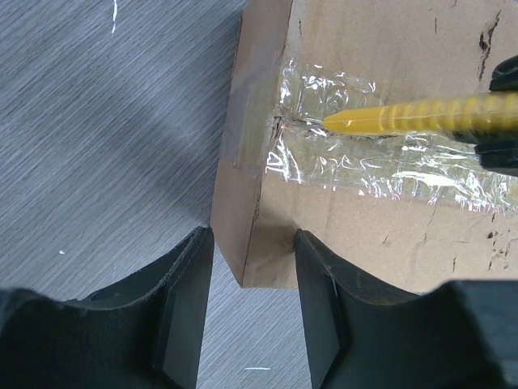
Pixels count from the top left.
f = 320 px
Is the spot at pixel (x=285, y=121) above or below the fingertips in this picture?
Above

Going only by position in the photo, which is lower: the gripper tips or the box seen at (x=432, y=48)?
The gripper tips

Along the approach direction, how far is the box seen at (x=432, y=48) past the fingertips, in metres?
0.071

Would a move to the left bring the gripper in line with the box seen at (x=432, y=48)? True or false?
False

